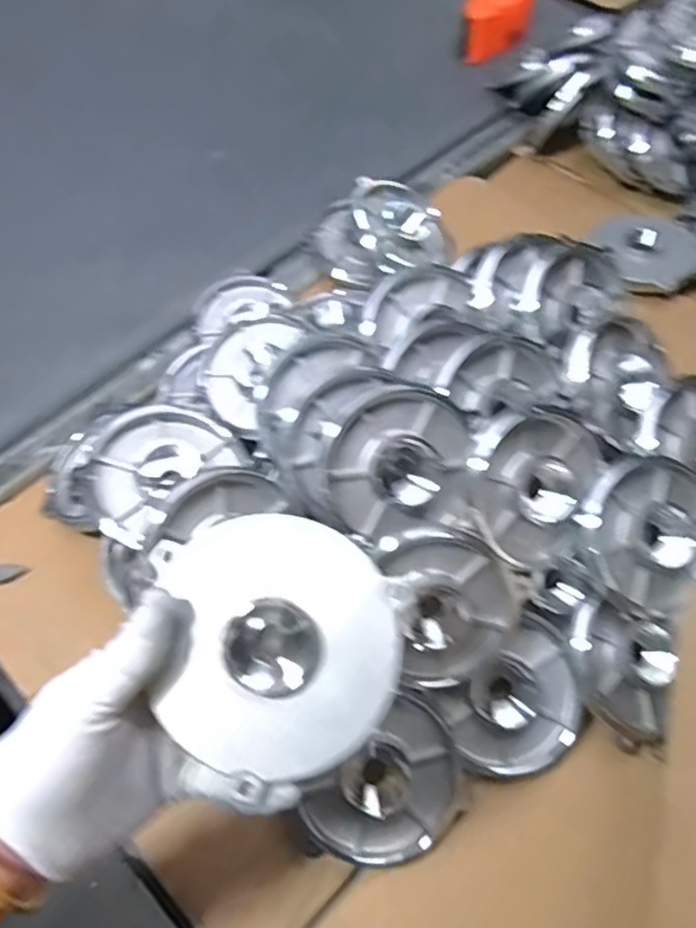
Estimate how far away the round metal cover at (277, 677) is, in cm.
30.5
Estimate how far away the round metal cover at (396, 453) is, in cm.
45.9
